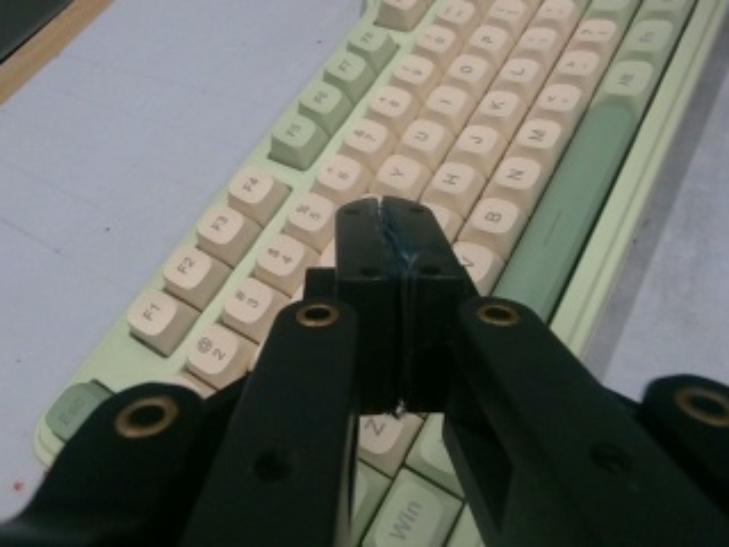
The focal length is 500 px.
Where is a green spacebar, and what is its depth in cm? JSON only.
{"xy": [531, 281], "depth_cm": 14.7}
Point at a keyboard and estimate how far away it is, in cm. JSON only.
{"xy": [493, 108], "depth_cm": 18.3}
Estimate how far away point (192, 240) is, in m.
0.183
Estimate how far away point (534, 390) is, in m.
0.062
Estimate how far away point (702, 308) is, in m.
0.157
